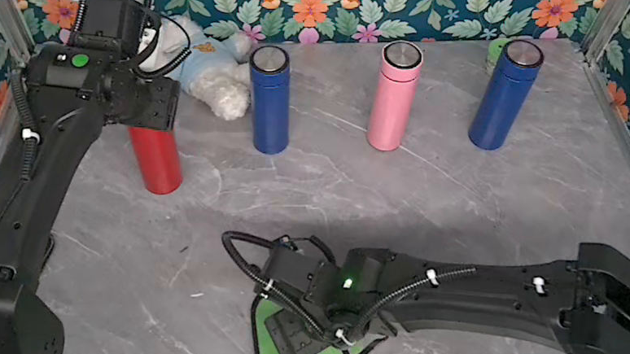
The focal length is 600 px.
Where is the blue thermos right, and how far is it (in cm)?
(507, 91), 97.7 cm
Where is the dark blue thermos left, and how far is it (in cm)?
(270, 91), 94.8 cm
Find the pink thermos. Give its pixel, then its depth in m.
(394, 91), 0.950 m
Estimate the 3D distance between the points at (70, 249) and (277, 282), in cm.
46.7
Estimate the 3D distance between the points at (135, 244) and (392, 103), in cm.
47.6
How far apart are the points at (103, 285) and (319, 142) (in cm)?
43.1
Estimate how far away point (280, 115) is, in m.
1.009
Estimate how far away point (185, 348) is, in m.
0.855
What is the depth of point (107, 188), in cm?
102.1
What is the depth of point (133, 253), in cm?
95.0
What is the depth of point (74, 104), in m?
0.535
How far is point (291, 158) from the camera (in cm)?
105.8
